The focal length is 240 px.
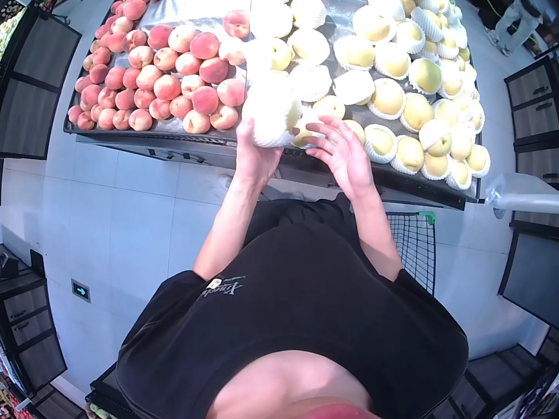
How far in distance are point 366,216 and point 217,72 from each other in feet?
1.614

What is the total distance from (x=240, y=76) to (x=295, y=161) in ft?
3.067

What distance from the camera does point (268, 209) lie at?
579 millimetres

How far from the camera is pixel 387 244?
0.413m

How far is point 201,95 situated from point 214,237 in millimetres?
356

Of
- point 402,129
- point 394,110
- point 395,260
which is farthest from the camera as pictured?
point 402,129

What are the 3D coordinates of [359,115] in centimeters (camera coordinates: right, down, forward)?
(23.1, -26.1, 61.2)

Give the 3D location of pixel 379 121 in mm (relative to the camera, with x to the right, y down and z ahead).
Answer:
(292, -246, 604)

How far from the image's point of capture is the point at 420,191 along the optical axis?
74.5 cm

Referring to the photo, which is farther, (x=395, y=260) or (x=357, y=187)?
(x=395, y=260)

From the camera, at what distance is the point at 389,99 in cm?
52.8

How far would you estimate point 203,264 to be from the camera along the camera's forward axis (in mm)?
424

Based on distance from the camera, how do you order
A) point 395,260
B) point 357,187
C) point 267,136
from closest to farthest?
point 267,136, point 357,187, point 395,260

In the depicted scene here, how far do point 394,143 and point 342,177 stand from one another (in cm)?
28.7

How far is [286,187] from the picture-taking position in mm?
1606

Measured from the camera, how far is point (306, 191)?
174.2cm

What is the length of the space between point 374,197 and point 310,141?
0.486ft

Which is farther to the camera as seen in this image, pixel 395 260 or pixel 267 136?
pixel 395 260

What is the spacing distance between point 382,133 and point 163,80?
61.5cm

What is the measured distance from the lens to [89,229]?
1696 millimetres

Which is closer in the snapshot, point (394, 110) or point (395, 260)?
point (395, 260)

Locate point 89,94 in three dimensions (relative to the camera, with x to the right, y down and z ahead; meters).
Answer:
(-0.634, -0.403, 0.549)

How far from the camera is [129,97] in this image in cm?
57.1
